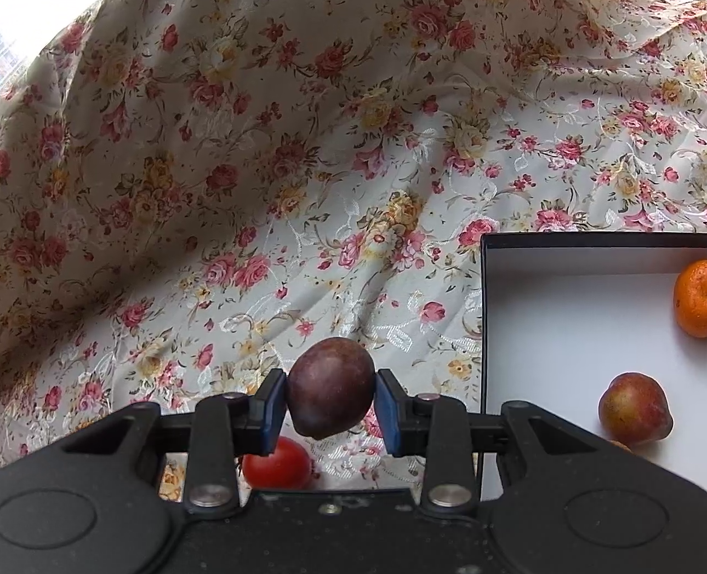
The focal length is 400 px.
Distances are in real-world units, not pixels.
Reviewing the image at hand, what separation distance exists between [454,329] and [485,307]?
45mm

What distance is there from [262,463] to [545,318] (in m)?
0.168

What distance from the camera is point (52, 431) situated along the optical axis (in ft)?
0.828

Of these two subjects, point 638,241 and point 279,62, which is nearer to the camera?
point 638,241

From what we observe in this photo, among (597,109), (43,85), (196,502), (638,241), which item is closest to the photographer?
(196,502)

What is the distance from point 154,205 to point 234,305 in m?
0.098

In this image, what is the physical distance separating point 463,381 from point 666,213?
0.187m

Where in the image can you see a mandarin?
(704,297)

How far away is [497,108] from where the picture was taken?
30.0 cm

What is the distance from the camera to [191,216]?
30.0 cm

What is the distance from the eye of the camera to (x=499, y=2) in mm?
262

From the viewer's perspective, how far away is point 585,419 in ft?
0.582

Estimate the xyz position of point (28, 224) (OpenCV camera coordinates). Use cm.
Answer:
(-25.1, -4.8, 24.1)

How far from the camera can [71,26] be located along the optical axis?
0.631 ft

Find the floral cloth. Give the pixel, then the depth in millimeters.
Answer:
[267,138], 276 millimeters

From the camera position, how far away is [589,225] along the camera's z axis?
23.2cm

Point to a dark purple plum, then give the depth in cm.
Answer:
[331, 395], 11.8 cm

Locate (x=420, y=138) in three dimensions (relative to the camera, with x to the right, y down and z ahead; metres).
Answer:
(0.050, -0.108, 0.281)

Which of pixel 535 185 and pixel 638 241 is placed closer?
pixel 638 241

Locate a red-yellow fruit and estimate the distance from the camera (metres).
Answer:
(636, 409), 0.148 metres

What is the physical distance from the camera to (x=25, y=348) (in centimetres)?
31.1

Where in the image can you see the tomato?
(278,462)
